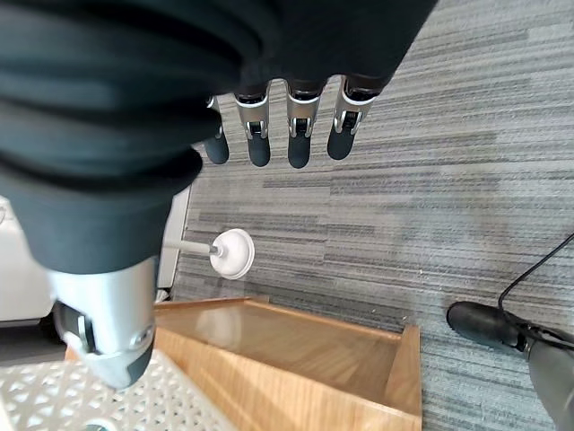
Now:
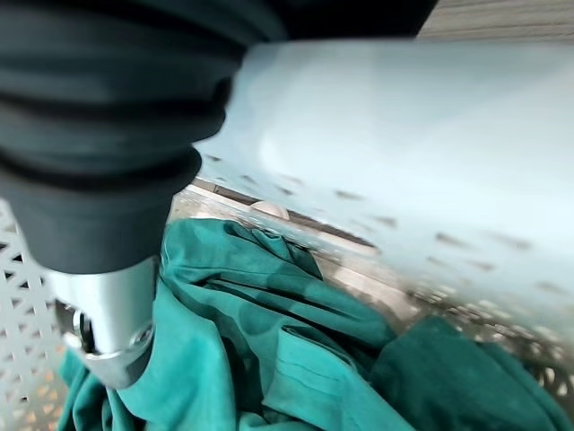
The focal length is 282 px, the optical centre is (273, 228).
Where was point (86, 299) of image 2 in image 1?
moved
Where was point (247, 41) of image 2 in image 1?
on the gripper
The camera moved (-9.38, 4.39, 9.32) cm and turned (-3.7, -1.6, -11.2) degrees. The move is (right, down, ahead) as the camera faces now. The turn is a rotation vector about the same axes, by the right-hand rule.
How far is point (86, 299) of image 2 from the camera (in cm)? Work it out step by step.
Match in image 1: it moved, so can't triangulate
Depth: about 8.2 cm
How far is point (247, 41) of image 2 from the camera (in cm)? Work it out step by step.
Match in image 1: it moves with the camera, so can't triangulate
Depth: about 5.8 cm
